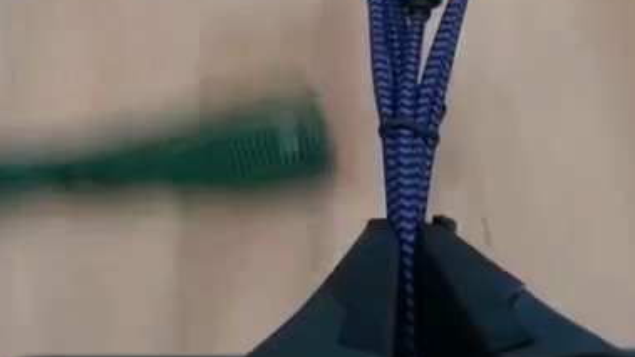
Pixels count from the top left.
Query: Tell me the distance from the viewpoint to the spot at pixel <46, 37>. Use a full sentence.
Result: From the lens, the spot at pixel <46, 37> is about 24.0 cm away.
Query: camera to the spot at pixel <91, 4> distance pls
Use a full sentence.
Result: In this image, the depth of the spot at pixel <91, 4> is roughly 24.2 cm.
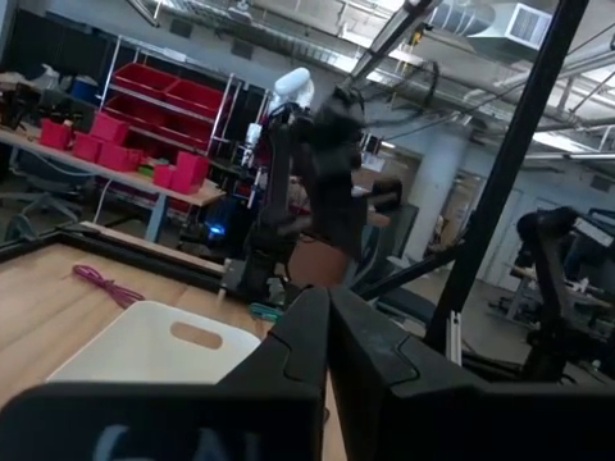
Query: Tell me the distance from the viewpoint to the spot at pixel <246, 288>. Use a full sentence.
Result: From the lens, the spot at pixel <246, 288> is about 79.1 cm away.
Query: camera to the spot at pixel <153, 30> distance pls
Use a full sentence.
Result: In this image, the depth of the spot at pixel <153, 30> is roughly 470.4 cm.
